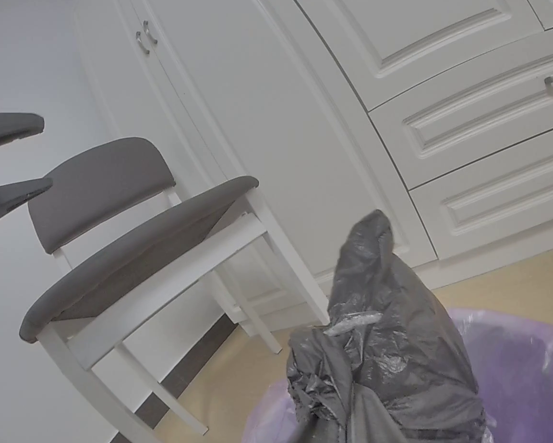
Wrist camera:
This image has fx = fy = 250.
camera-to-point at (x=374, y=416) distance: 2.2 inches
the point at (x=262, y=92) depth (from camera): 22.3 inches
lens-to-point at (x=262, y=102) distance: 22.6 inches
